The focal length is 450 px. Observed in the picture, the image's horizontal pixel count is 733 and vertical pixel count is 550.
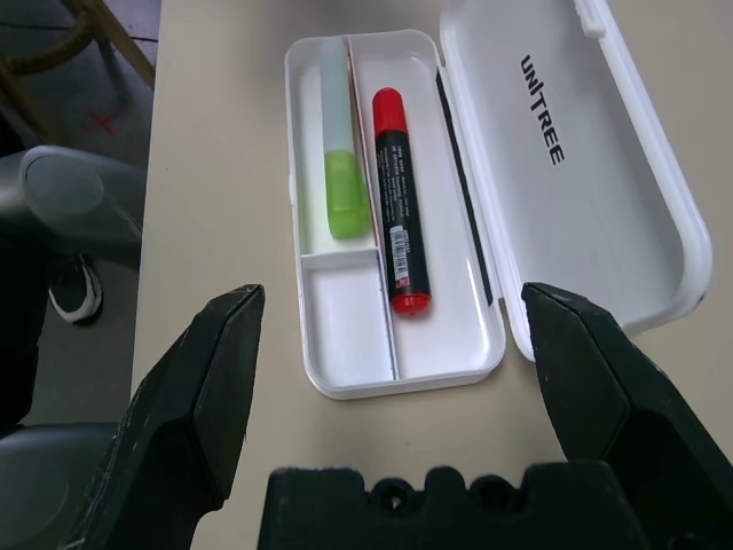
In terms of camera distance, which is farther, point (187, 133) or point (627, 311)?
point (187, 133)

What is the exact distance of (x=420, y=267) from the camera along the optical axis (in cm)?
20.2

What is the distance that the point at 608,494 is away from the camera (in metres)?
0.06

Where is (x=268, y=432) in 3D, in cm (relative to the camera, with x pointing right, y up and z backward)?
(-3.8, -6.6, -18.8)

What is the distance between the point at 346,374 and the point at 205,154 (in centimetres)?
14.1

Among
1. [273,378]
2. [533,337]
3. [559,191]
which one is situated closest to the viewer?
[533,337]

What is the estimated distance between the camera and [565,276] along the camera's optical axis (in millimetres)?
165

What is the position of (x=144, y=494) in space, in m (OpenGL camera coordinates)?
(-0.032, -0.033, -0.067)

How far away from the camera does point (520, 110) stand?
0.19m

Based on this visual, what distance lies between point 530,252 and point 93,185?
367mm

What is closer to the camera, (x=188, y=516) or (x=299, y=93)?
(x=188, y=516)

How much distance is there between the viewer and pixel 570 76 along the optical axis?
161 millimetres

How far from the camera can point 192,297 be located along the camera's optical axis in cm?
21.1

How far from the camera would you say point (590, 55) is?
150mm

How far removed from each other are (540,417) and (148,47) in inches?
55.00

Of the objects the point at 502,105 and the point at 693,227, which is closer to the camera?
the point at 693,227

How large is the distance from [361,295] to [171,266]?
93 millimetres

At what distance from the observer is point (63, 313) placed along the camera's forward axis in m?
0.93

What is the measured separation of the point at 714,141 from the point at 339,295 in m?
0.22

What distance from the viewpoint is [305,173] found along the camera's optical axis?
0.774 feet

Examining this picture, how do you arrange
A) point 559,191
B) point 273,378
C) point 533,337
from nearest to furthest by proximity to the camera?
point 533,337 < point 559,191 < point 273,378

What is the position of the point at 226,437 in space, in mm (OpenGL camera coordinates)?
(-27, -33, -90)

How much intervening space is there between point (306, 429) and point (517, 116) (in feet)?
0.53
